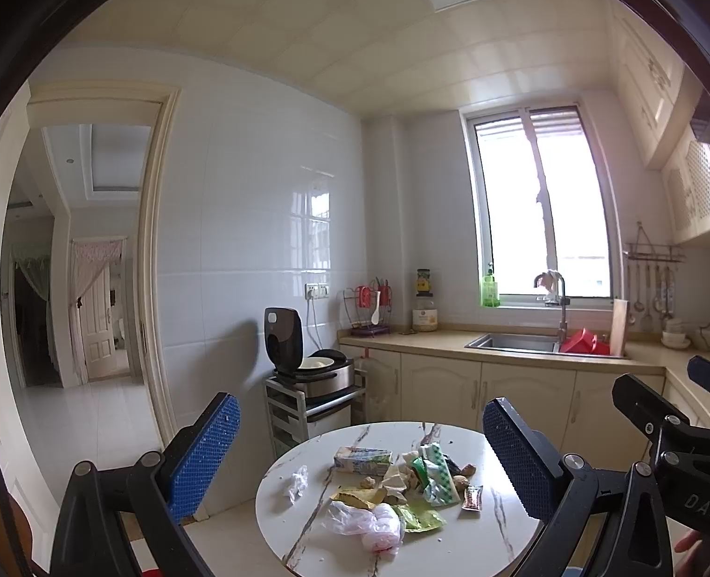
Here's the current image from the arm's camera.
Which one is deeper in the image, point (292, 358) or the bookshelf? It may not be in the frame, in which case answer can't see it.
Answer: can't see it
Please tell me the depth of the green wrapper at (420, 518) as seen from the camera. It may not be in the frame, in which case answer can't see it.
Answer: Looking through the camera, the green wrapper at (420, 518) is about 34.5 cm away.
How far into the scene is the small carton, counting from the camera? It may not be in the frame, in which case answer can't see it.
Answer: In this image, the depth of the small carton is roughly 51.7 cm.
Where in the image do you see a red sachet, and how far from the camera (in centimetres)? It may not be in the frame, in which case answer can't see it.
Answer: (471, 496), 37.9 cm
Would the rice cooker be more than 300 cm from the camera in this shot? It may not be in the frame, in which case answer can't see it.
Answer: no
